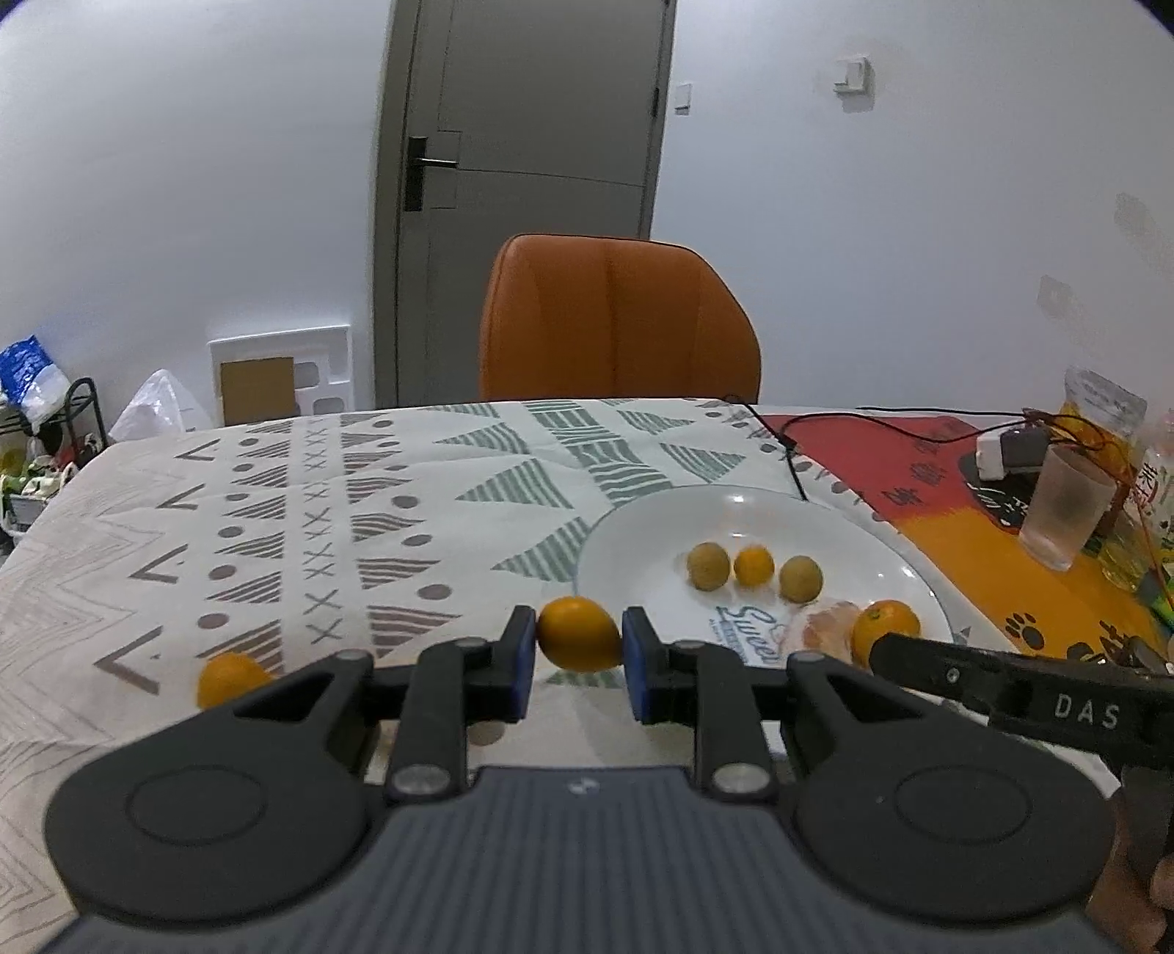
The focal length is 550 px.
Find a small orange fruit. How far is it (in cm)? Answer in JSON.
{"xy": [580, 644], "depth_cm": 14.0}
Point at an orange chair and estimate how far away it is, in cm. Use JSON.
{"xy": [617, 323], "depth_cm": 82.2}
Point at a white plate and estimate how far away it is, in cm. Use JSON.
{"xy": [632, 529], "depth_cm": 30.7}
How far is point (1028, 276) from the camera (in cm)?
58.9
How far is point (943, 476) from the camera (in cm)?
52.0
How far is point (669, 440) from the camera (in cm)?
48.3
